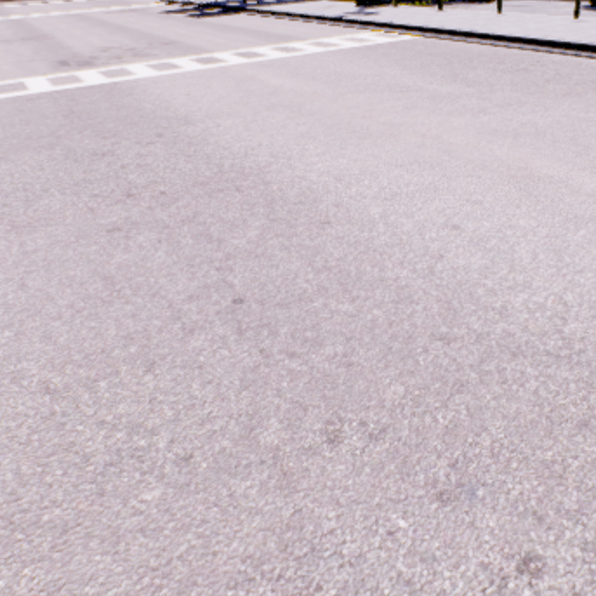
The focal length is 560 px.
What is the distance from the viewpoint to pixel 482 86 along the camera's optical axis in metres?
12.1

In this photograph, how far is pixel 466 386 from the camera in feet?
12.6

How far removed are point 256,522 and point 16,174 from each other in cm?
824

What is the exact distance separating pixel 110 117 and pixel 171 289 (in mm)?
8309

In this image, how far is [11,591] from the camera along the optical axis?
316 cm

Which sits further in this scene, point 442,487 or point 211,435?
point 211,435

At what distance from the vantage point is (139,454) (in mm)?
3844

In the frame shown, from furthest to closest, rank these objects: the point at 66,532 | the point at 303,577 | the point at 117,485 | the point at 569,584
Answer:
the point at 117,485
the point at 66,532
the point at 303,577
the point at 569,584

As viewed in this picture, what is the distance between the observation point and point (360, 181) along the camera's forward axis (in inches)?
302

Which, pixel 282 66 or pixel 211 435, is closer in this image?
pixel 211 435

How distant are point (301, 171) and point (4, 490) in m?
5.78

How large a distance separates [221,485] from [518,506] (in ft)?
5.76

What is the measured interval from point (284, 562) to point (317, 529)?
243mm

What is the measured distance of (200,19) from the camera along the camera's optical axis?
3229 cm

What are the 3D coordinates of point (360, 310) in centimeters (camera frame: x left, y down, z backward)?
(-59, 11, -491)

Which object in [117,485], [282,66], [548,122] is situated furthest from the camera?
[282,66]

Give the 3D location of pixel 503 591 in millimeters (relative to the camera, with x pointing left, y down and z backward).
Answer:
(-1010, 1437, -2593)

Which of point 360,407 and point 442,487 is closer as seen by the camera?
point 442,487

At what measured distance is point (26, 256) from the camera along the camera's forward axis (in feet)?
22.4

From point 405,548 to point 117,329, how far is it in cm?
330

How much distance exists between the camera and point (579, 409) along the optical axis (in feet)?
11.4

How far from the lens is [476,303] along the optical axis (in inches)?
186

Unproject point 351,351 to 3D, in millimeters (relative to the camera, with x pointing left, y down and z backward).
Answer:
(-457, 428, -4415)
